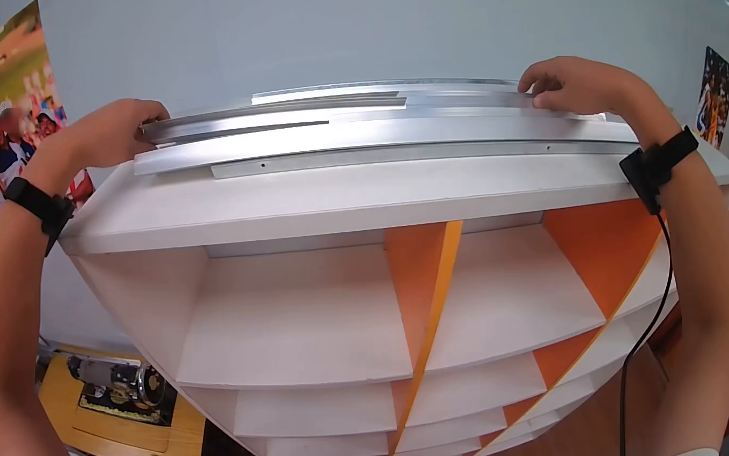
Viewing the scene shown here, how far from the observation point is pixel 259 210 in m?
0.265

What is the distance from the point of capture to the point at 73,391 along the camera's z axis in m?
0.734

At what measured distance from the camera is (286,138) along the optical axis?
306 mm

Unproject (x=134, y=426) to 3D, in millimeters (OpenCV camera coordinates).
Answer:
(-703, 647, 710)

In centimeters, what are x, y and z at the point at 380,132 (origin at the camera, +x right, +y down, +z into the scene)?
(1.7, -9.3, 31.4)

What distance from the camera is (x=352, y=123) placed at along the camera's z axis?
1.035 feet

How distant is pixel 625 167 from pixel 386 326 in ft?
1.521

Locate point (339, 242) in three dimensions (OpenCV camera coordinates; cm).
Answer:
(-5.2, 3.0, 68.2)

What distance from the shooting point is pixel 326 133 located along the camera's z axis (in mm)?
310

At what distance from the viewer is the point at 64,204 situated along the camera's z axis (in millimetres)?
212

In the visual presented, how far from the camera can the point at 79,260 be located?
0.263 metres

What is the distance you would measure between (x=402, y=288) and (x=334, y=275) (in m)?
0.143

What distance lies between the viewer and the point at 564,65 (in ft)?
0.932

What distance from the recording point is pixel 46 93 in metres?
0.365
